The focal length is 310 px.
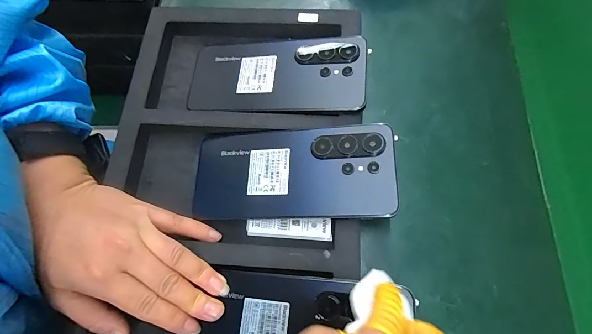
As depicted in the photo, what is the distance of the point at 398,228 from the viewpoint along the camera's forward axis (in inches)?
10.36

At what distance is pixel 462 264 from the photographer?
0.251 metres

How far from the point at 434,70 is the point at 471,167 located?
108 millimetres

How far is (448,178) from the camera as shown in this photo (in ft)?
0.912

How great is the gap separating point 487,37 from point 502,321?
10.73 inches

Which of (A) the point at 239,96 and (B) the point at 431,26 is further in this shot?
(B) the point at 431,26

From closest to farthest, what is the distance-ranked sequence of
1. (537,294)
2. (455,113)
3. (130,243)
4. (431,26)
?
(130,243), (537,294), (455,113), (431,26)

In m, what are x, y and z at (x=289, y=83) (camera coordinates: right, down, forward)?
(-0.006, -0.077, 0.285)

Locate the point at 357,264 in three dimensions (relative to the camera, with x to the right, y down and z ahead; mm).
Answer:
(45, 72, 229)

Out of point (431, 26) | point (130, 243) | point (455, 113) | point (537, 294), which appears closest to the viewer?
point (130, 243)

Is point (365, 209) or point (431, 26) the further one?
point (431, 26)

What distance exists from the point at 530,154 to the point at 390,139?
14.8cm

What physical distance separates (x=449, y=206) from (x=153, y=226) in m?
0.244

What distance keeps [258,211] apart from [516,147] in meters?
0.245

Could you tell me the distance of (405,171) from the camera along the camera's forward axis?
0.282 m

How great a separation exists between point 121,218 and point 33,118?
3.92 inches

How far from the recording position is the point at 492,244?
0.837ft

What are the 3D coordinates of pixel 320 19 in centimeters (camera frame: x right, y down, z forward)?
(2.5, -14.8, 30.8)

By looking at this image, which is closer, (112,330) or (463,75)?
(112,330)

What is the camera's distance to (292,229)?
0.261 metres

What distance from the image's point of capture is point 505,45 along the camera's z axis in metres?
0.320

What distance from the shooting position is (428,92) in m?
0.312

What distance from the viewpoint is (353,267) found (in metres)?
0.229
